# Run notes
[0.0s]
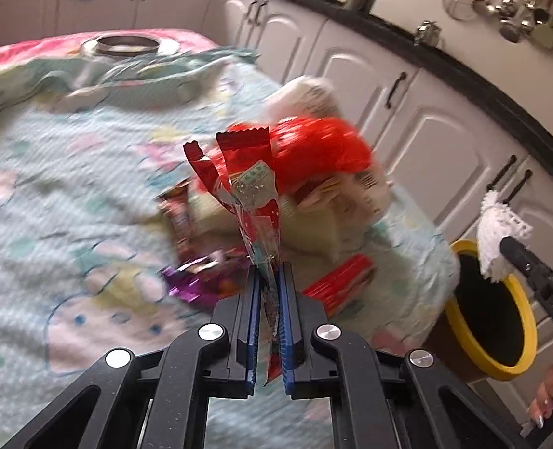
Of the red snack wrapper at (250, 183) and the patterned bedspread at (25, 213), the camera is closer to the red snack wrapper.
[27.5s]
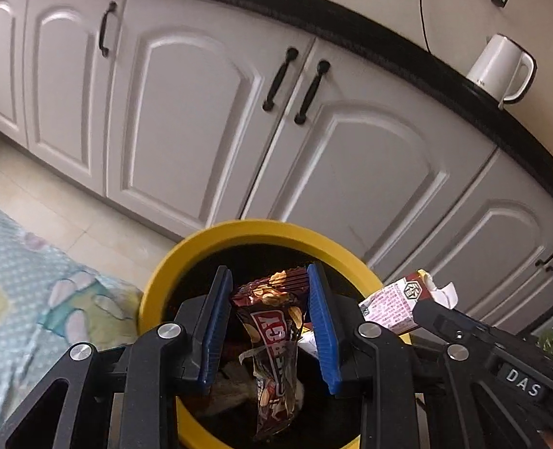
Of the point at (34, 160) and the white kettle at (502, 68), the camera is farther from the point at (34, 160).
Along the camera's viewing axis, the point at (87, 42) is 0.479 metres out.
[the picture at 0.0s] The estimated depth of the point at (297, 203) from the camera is 0.221 metres.
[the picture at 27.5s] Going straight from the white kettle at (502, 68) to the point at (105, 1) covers 1.067 metres.
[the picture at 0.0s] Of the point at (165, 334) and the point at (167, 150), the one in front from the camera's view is the point at (165, 334).
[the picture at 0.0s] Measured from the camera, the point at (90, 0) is 0.860 metres away.
